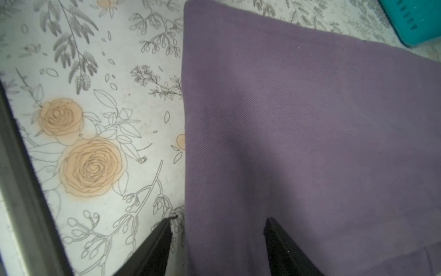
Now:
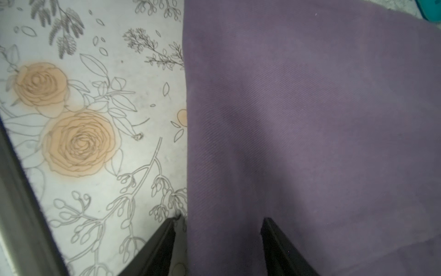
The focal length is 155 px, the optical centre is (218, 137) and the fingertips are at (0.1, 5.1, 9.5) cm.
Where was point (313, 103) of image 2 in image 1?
[297, 126]
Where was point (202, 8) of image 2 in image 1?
[198, 46]
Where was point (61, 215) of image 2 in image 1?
[73, 232]
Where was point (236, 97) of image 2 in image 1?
[229, 123]
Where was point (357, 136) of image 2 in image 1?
[339, 155]
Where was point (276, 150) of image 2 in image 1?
[265, 170]
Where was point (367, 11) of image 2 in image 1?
[344, 43]
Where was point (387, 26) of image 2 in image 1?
[363, 54]
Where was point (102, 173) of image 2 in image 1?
[109, 193]
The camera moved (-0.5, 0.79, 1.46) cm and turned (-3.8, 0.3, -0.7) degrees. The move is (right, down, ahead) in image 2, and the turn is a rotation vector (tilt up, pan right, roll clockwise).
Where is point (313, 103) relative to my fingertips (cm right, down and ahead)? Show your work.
In image 1: (297, 126)
Lens distortion: small
Without the rotation = (297, 126) rotated by (3.8, -0.3, 0.7) degrees = (297, 117)
Disparity in x = 297 - 313 = -16 px
Pixels from centre = 297 - 218 = 79 px
Depth = (focal length * move right - pixels from centre * move ahead) / disparity = (155 * (-0.5) - 79 * 1.46) / (-16) = (-77.5 - 115.34) / (-16) = -192.84 / (-16) = 12.1 cm
Right of the camera = (x - centre x) * depth / focal length = (313 - 218) * 12.1 / 155 = 7.4 cm
Down from the camera = (y - centre y) * depth / focal length = (103 - 137) * 12.1 / 155 = -2.7 cm
From the fingertips = (right, down, depth) - fingertips = (7.4, -2.7, 12.1) - (0.1, 5.1, 9.5) = (7.3, -7.8, 2.6) cm
Between the fingers? no
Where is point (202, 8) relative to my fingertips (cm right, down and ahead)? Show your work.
In image 1: (198, 46)
Lens distortion: small
Without the rotation = (198, 46) rotated by (3.8, -0.3, 0.7) degrees = (198, 31)
Disparity in y = 31 - 8 = 23 px
Pixels from centre = 31 - 137 = -106 px
Depth = (focal length * move down - pixels from centre * move ahead) / disparity = (155 * 0.79 - (-106) * 1.46) / 23 = (122.45 - (-154.76)) / 23 = 277.21 / 23 = 12.1 cm
Right of the camera ~ -1.3 cm
Down from the camera ~ -9.4 cm
From the fingertips = (right, down, depth) - fingertips = (-1.3, -9.4, 12.1) - (0.1, 5.1, 9.5) = (-1.4, -14.5, 2.6) cm
Between the fingers? no
